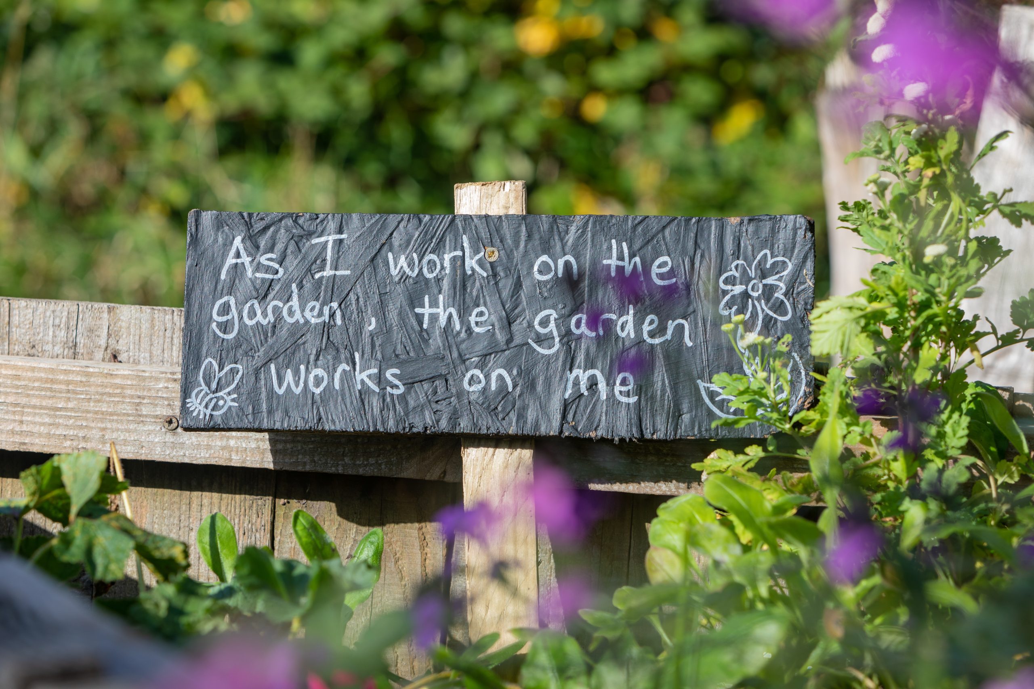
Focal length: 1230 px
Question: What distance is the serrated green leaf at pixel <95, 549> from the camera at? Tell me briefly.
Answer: The camera is 0.719 m from the serrated green leaf at pixel <95, 549>.

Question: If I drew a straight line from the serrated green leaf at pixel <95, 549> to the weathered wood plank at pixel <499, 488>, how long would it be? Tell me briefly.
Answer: roughly 0.284 m

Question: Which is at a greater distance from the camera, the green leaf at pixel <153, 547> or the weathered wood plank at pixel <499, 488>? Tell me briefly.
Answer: Farther: the weathered wood plank

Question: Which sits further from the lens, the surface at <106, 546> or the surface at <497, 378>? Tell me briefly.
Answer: Farther: the surface at <497, 378>

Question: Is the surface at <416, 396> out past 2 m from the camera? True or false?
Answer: False

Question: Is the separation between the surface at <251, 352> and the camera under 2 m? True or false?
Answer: True

